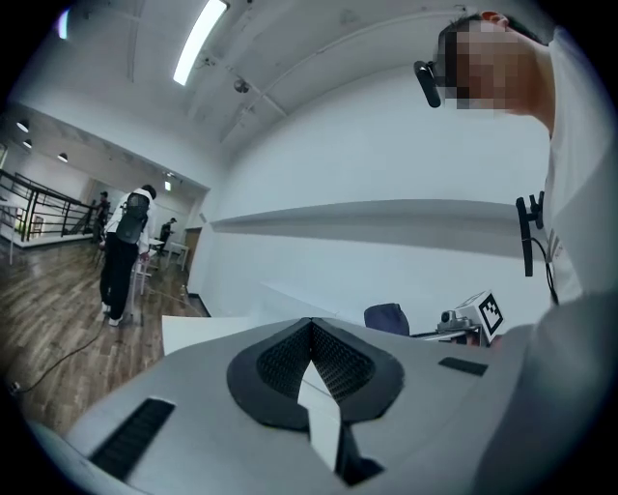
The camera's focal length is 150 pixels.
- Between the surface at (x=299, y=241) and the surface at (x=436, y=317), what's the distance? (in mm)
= 946
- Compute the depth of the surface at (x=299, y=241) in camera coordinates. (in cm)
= 109.1
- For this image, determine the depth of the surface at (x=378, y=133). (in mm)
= 710
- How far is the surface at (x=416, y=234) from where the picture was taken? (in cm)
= 62.8
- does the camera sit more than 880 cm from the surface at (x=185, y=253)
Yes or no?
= No
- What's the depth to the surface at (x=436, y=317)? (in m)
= 0.478
